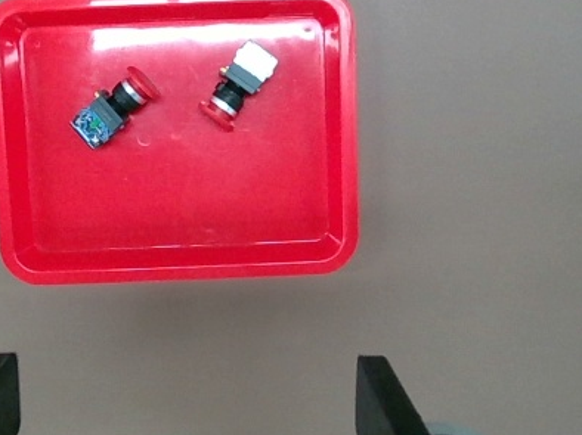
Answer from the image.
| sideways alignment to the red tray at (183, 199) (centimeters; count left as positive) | +3.1 |
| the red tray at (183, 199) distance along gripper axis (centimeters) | 38.7 |
